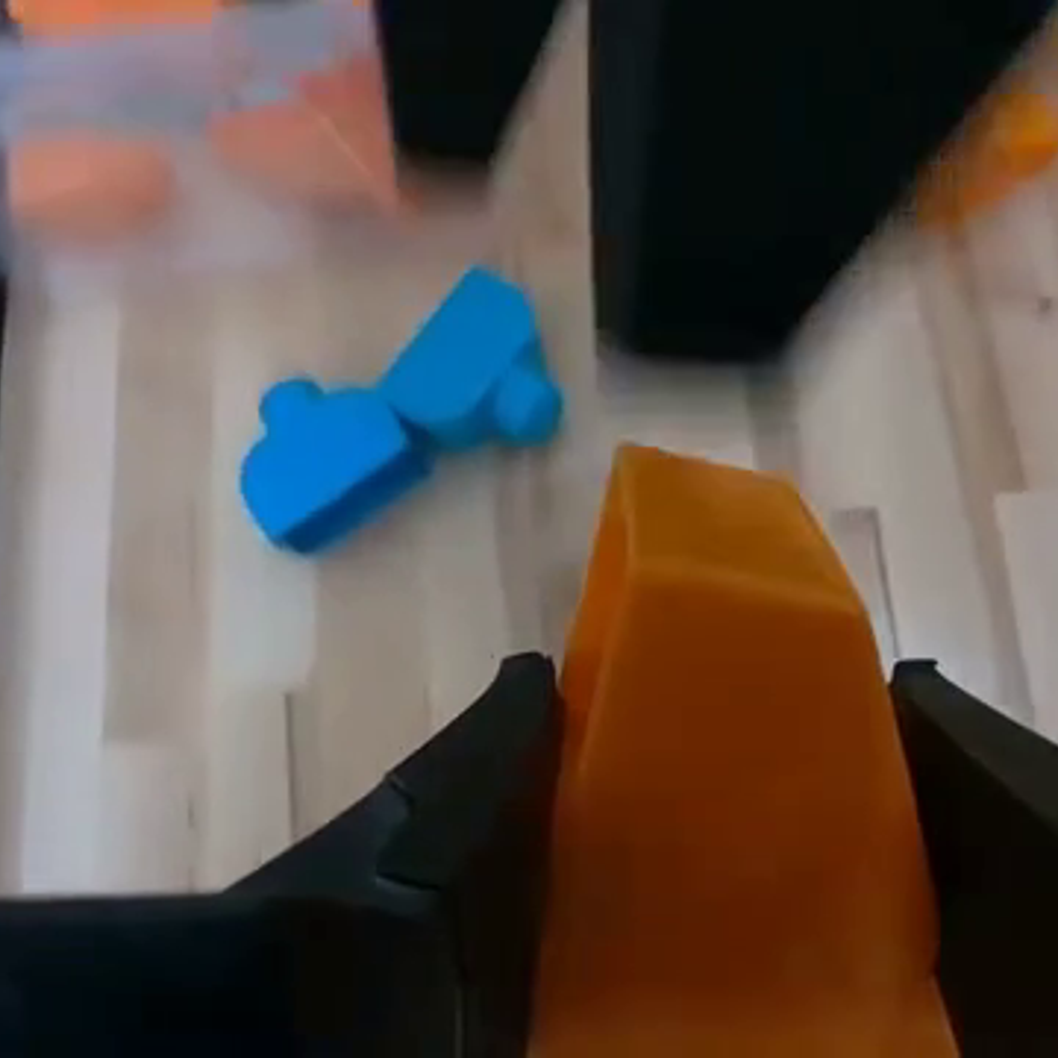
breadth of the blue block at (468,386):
2.5 inches
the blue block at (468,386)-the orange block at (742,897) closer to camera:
the orange block
